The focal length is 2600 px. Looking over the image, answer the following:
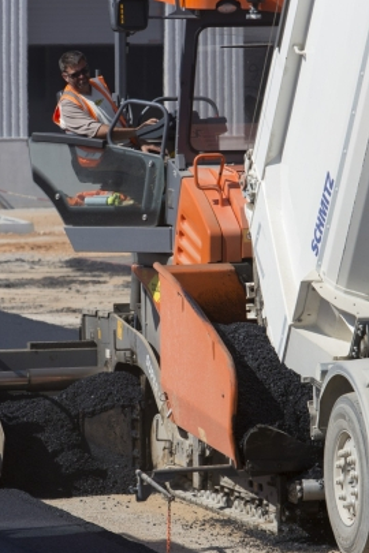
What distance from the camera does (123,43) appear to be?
16636 millimetres

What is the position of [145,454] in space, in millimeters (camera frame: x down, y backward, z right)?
(1104, -16120, -242)

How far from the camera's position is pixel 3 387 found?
16.7m

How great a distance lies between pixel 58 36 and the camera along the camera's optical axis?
5353 centimetres

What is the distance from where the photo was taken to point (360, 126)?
11.3 m

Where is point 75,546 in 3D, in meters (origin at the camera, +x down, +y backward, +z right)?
(1.32, -12.62, -0.53)

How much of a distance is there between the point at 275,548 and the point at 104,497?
3.02 metres

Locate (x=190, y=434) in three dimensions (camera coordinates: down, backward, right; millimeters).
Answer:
(878, -14372, 34)

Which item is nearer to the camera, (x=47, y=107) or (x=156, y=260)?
(x=156, y=260)

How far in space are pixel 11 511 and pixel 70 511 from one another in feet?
2.31

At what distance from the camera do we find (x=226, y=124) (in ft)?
51.6

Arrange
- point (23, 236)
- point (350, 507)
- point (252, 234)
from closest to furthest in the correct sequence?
point (350, 507) → point (252, 234) → point (23, 236)

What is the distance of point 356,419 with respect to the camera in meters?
11.7

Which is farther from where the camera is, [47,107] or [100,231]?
[47,107]

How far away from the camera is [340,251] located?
38.8 ft

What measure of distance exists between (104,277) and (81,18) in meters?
17.9

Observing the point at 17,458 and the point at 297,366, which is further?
the point at 17,458

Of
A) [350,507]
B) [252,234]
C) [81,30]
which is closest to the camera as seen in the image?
[350,507]

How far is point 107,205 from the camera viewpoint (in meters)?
16.3

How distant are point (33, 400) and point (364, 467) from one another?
199 inches

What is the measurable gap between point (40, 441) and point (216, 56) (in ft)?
8.48

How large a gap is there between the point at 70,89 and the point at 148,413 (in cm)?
220

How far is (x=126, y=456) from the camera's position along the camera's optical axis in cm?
1610
